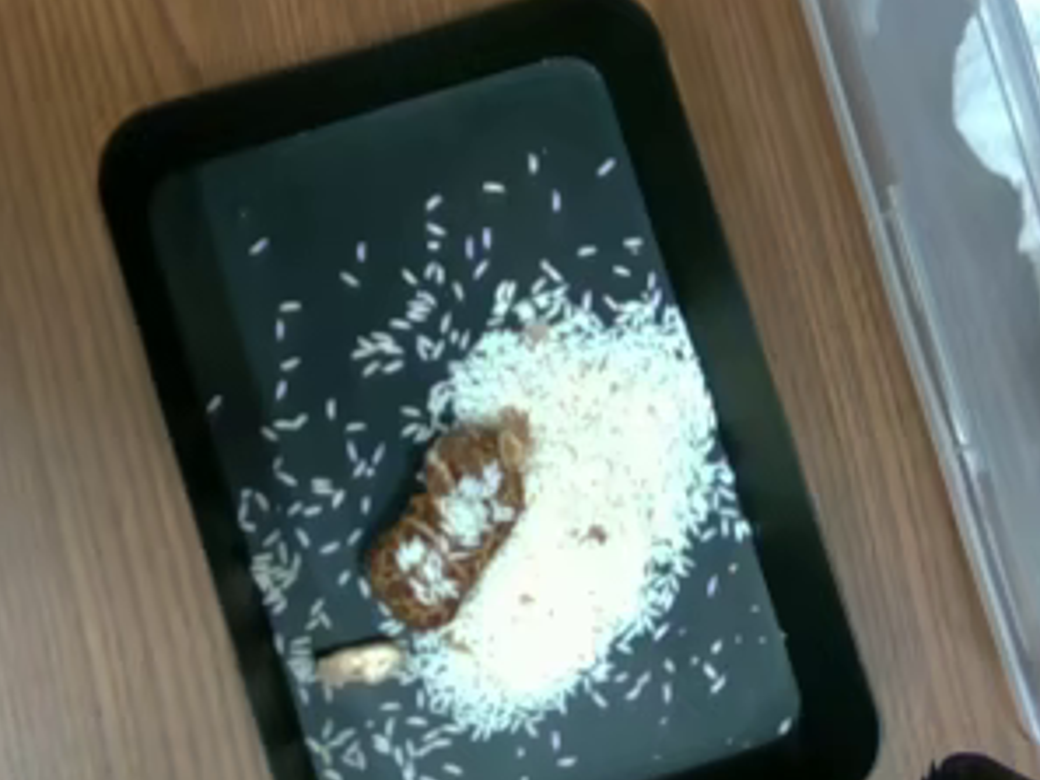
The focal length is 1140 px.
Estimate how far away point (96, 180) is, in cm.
39.6
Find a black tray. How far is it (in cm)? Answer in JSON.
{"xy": [716, 743], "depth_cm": 38.9}
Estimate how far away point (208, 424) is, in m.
0.391
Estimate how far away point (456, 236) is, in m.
0.395
